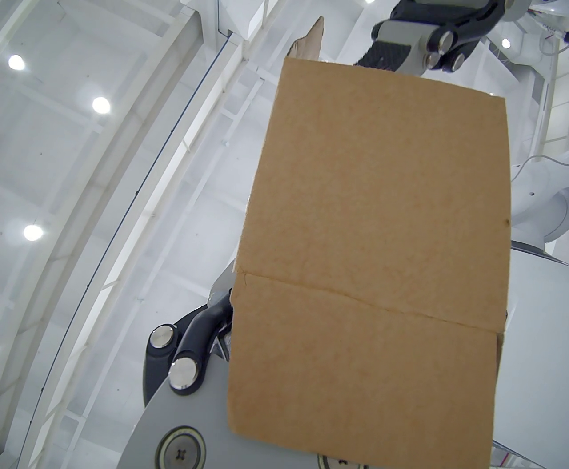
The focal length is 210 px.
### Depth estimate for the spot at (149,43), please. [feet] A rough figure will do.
9

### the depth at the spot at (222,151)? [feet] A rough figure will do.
11

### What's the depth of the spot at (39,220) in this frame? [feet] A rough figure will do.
9

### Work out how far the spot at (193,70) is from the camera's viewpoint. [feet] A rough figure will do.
10

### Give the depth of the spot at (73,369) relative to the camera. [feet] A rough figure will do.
11

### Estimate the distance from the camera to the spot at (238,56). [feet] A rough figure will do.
10

